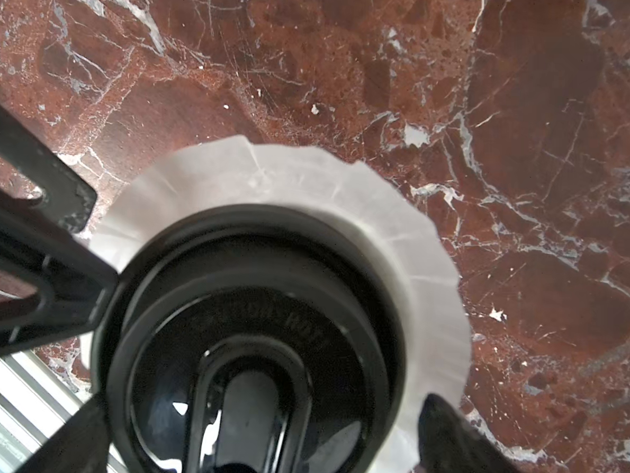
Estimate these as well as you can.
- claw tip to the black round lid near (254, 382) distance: 1.3 cm
